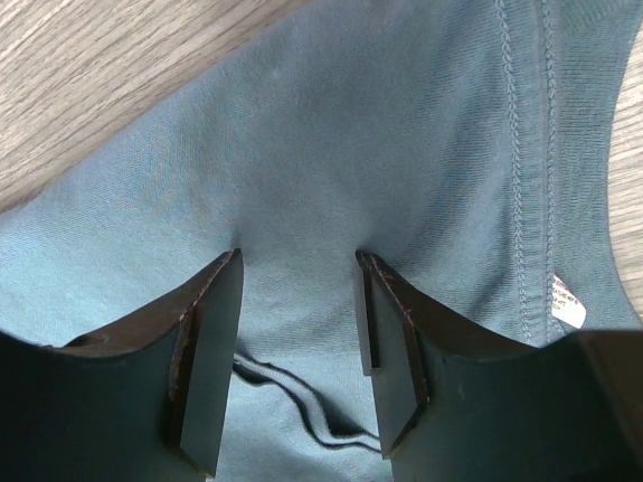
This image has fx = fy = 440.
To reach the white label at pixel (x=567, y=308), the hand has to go right.
